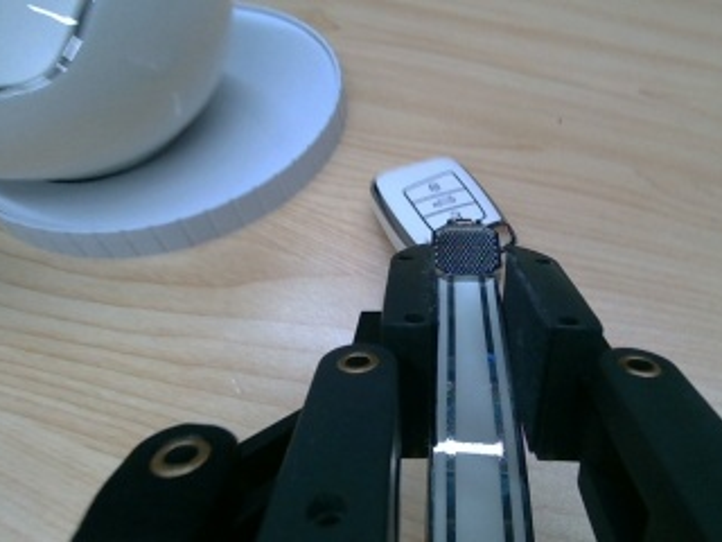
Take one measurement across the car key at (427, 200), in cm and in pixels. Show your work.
True size ≈ 3.9 cm
Endpoints: (380, 214), (478, 187)
Apparent size = √((478 − 380)² + (214 − 187)²) = 102 px
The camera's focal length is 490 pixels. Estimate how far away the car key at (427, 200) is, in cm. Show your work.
Distance = focal length × true size ÷ apparent size = 490 × 3.9 ÷ 102 = 18.7 cm
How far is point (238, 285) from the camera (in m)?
0.183
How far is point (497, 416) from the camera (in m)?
0.078
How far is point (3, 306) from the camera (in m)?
0.177
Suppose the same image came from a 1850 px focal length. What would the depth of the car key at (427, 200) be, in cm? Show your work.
Distance = focal length × true size ÷ apparent size = 1850 × 3.9 ÷ 102 = 70.7 cm
